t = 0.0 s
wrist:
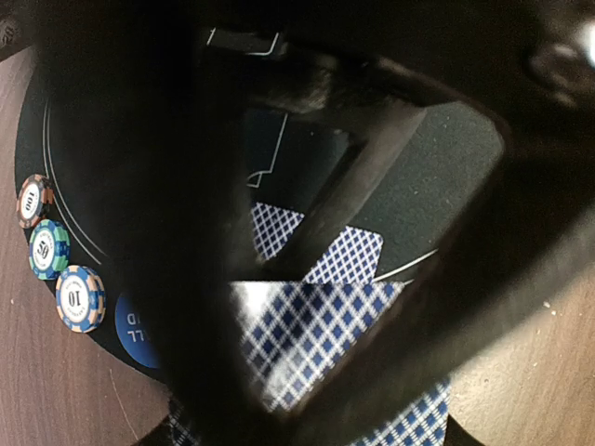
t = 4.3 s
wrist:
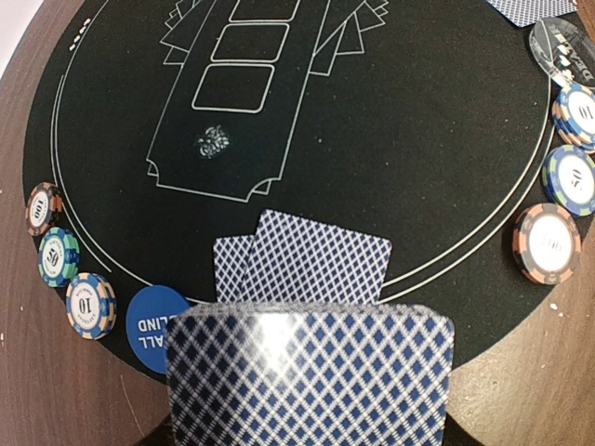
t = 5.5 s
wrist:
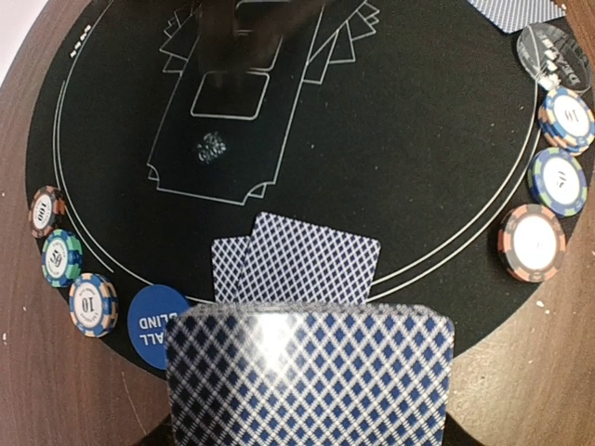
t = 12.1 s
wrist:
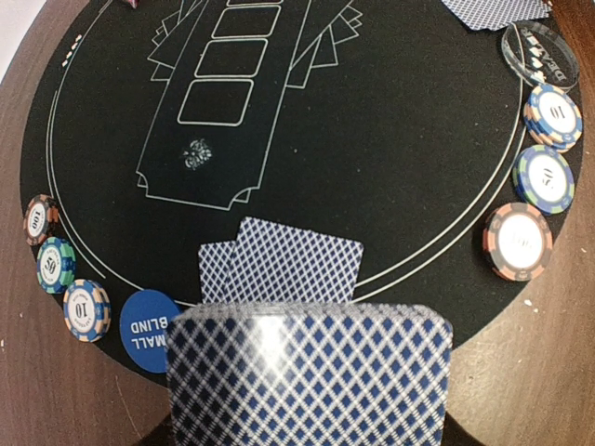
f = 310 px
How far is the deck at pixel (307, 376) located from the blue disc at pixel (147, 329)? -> 13.7 centimeters
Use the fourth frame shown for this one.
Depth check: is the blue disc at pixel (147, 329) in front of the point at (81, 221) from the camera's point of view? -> yes
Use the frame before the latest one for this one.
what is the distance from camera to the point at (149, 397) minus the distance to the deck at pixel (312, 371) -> 9.8 centimeters
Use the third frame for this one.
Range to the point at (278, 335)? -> 6.1 centimeters
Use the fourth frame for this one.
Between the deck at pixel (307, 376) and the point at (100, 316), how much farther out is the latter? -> 10.0 centimeters
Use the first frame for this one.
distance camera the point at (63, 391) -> 15.7 centimeters
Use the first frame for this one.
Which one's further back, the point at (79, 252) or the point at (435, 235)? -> the point at (79, 252)
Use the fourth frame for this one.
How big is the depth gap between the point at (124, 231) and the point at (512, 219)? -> 4.1 centimeters
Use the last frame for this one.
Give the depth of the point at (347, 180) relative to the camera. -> 15.7 centimeters
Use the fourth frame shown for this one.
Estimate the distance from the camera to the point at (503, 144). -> 14.7 centimeters
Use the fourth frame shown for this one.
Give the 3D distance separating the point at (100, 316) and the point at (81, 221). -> 7.2 centimeters
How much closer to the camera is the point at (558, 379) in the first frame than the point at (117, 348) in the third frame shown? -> 4.3 centimeters
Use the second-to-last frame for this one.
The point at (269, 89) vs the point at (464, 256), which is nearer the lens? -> the point at (464, 256)
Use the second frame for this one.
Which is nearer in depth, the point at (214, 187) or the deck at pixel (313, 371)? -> the deck at pixel (313, 371)
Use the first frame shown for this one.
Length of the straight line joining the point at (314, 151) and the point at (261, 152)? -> 2.6 centimeters
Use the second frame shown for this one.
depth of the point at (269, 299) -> 14.2 centimeters
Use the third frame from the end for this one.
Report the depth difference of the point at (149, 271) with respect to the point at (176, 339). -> 9.8 centimeters
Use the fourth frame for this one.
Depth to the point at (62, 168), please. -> 19.3 centimeters
